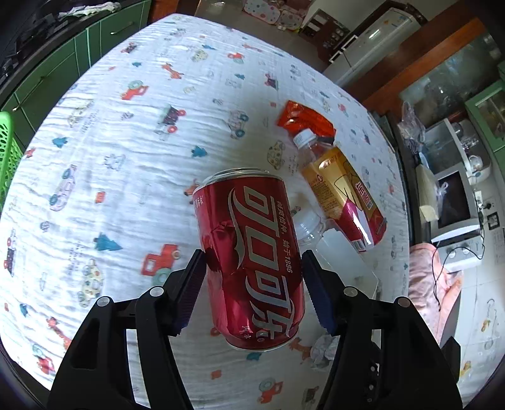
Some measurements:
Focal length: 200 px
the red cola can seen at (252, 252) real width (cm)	6
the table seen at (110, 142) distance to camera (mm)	170
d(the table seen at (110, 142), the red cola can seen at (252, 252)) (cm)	20
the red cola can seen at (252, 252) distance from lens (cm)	10
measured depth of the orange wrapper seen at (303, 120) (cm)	26
